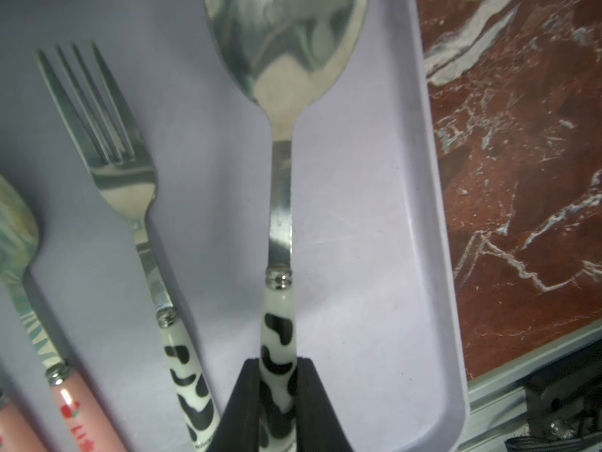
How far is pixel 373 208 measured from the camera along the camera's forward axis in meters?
0.124

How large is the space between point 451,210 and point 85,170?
16.8 cm

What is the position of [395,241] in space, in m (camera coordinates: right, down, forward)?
(0.046, 0.007, 0.131)

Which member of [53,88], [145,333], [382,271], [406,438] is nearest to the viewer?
[53,88]

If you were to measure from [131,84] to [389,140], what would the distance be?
107 mm

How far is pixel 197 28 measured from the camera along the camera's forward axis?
0.089 metres

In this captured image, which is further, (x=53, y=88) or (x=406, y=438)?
(x=406, y=438)

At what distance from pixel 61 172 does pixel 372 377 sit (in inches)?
6.92

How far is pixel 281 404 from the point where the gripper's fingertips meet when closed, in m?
0.016

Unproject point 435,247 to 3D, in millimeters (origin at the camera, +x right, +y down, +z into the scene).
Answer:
(64, 10, 129)

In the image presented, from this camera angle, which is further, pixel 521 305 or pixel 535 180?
pixel 521 305

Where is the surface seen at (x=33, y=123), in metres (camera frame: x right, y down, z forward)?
(-0.097, -0.035, 0.082)

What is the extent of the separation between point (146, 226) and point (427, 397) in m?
0.182

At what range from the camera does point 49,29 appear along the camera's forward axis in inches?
3.05

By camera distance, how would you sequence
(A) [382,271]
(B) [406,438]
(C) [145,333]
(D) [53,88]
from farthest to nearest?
1. (B) [406,438]
2. (A) [382,271]
3. (C) [145,333]
4. (D) [53,88]

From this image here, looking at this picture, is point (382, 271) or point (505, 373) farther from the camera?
point (505, 373)

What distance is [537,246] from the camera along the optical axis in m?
0.159

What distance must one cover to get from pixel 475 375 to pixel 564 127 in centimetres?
14.2

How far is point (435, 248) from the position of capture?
0.422 feet

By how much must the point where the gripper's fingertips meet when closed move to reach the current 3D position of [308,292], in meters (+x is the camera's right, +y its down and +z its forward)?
(0.013, -0.019, 0.031)

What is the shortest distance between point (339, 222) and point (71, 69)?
118 millimetres

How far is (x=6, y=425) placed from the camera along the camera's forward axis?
0.096 meters

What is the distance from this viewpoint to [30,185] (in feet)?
0.284

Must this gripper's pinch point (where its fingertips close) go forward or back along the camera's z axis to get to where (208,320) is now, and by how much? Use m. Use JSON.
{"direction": "forward", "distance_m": 0.022}

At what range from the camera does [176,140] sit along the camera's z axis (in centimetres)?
9.6

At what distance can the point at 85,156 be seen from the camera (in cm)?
8.9

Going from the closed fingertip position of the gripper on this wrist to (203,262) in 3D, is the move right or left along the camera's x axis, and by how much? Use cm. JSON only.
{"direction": "left", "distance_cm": 3.4}
